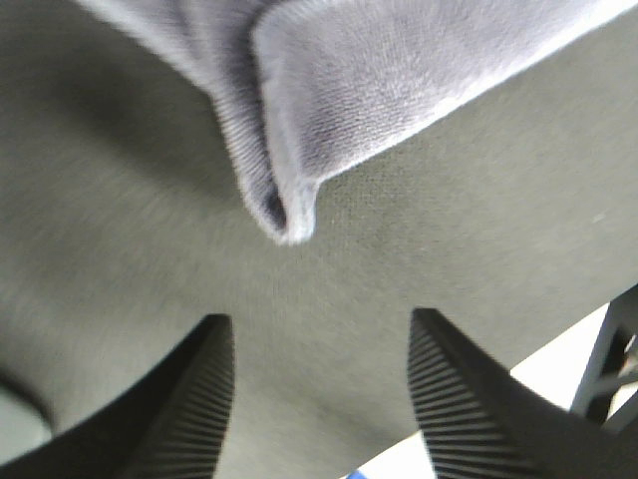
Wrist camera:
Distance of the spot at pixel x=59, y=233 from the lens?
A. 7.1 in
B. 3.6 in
A
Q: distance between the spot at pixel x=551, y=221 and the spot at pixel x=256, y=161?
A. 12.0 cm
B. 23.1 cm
A
